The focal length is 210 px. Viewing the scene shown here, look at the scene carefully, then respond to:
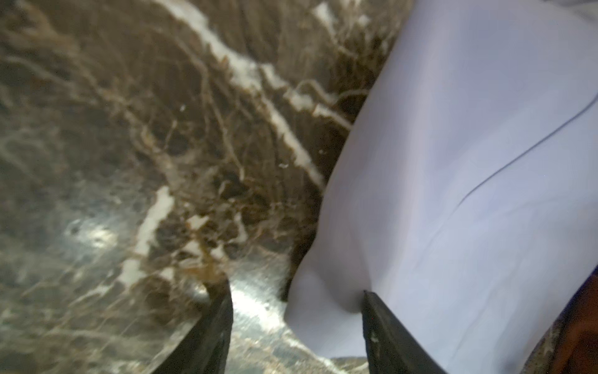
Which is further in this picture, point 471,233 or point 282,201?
point 471,233

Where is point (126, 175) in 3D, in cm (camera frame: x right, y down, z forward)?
(-5.9, -0.4, 7.2)

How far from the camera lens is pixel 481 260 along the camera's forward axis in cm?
13.9

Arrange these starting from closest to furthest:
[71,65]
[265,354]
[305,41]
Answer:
[71,65] → [305,41] → [265,354]

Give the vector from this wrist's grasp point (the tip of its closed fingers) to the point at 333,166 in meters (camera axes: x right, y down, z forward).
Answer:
(0.018, -0.060, 0.007)

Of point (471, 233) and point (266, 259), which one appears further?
point (471, 233)

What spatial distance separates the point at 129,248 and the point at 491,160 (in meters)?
0.174

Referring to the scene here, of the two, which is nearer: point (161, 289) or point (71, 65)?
point (71, 65)

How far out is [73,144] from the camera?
0.066 meters

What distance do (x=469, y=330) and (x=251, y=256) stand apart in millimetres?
187

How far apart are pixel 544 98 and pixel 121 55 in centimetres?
19.4

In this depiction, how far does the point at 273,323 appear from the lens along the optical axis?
0.359 ft

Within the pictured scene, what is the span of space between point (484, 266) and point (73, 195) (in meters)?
0.221

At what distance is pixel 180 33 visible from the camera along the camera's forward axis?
0.069 m

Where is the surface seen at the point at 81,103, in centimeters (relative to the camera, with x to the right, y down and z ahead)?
(-6.6, -2.4, 6.4)

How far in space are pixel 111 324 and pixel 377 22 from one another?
16.2 cm

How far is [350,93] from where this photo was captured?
0.097 meters

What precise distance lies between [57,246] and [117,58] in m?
0.061

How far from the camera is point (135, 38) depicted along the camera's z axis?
0.066 meters

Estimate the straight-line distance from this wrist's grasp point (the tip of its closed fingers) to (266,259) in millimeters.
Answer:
23

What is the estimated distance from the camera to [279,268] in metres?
0.104

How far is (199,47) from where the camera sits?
72 millimetres

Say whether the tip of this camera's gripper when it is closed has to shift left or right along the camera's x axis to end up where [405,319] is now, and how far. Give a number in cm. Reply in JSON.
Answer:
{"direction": "right", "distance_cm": 7.1}

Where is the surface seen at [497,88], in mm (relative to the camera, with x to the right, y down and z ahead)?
(100, -45, 103)

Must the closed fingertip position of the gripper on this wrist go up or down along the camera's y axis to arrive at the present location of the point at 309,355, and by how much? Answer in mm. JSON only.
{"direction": "down", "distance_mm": 44}

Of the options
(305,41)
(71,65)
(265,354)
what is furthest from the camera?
(265,354)

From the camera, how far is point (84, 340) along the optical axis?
7.9 centimetres
